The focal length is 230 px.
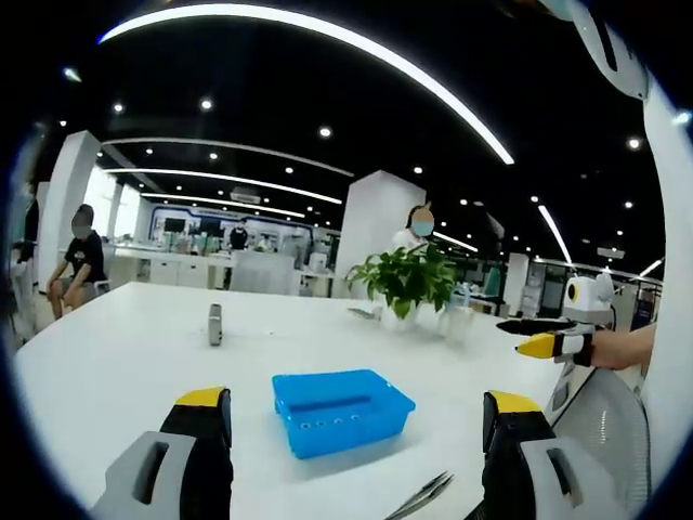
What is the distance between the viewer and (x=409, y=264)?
734 mm

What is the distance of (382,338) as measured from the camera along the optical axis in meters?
0.710

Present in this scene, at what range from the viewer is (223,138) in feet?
7.891

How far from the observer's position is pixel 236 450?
17.9 cm

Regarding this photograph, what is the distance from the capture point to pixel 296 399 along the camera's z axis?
0.966 ft

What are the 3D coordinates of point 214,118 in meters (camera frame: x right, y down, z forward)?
(-1.845, -2.076, 1.925)

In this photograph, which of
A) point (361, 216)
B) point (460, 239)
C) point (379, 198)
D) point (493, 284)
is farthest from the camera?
point (460, 239)

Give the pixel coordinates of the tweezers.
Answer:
[422,497]

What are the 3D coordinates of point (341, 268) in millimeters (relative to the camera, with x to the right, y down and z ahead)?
(-265, -194, 3407)

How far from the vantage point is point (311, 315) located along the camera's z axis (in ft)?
2.772

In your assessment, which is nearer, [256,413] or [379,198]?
[256,413]

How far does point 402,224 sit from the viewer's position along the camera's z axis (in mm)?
3043

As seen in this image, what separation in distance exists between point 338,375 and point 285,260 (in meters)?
1.473

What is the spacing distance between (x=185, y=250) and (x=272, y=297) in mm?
4091

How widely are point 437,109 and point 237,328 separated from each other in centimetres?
235.1

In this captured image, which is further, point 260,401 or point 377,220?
point 377,220

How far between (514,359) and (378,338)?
1.577 ft

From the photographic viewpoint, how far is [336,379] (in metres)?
0.327
